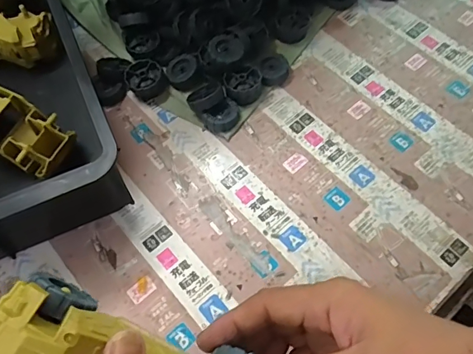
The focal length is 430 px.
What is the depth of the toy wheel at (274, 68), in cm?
47.3
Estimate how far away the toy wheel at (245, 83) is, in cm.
46.0
